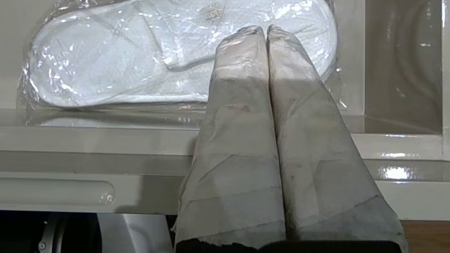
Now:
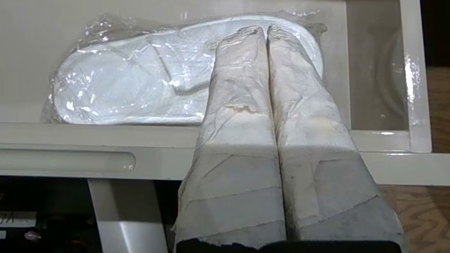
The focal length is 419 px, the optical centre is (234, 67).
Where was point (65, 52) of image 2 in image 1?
[40, 19]
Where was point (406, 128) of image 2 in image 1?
[438, 130]
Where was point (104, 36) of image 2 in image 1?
[85, 1]
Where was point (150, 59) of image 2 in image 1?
[138, 30]
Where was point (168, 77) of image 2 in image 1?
[159, 52]
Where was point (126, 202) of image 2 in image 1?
hidden
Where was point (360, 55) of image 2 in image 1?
[381, 27]
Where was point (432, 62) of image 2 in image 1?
hidden
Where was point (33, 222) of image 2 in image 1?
hidden
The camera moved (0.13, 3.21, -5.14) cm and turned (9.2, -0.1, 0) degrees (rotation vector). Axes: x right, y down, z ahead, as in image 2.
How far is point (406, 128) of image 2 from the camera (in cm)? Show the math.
In image 1: (438, 130)
Lens distortion: small
Without the rotation = (438, 130) rotated by (-9.2, 0.1, 0) degrees = (447, 201)
Disparity in y = 201 - 128 = 73 px
Pixels from centre = 201 - 67 = 134 px
Depth = (focal length * move down - pixels from centre * move ahead) / disparity = (419 * 3.21 - 134 * (-5.14)) / 73 = (1344.99 - (-688.76)) / 73 = 2033.75 / 73 = 27.9 cm
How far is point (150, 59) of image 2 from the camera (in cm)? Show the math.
In image 1: (138, 30)
Lens distortion: small
Without the rotation = (138, 30) rotated by (-9.2, 0.1, 0) degrees = (139, 97)
Disparity in y = 97 - 59 = 38 px
Pixels from centre = 97 - 67 = 30 px
Depth = (focal length * move down - pixels from centre * move ahead) / disparity = (419 * 3.21 - 30 * (-5.14)) / 38 = (1344.99 - (-154.2)) / 38 = 1499.19 / 38 = 39.5 cm
